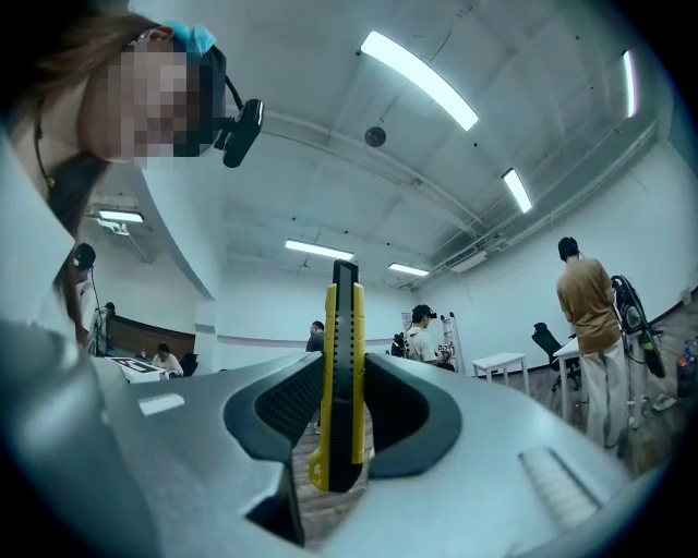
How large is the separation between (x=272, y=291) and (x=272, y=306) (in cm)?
31.2

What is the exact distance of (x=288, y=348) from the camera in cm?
286.3

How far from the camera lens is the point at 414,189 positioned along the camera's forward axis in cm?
215.5

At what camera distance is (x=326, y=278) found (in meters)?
3.745

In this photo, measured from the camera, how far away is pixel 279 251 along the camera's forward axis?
3.144m

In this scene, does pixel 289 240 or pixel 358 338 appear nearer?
pixel 358 338

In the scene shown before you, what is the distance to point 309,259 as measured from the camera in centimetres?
340.8

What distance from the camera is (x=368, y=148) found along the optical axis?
1.656 meters

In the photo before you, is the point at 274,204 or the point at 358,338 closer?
the point at 358,338

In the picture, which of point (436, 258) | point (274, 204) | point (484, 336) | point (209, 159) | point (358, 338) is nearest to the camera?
point (358, 338)

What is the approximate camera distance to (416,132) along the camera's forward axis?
60.86 inches

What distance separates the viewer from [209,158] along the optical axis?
1.389 metres

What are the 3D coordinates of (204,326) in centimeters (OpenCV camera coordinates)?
(-245.4, 93.4, 225.3)

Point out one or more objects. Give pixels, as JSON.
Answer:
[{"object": "knife", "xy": [340, 328]}]

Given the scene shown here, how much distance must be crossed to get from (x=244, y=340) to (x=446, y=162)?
436.3cm

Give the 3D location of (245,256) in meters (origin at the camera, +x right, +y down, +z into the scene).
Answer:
(-1.982, -0.313, 2.953)

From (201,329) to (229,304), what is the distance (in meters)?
0.690

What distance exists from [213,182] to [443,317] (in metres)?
5.209
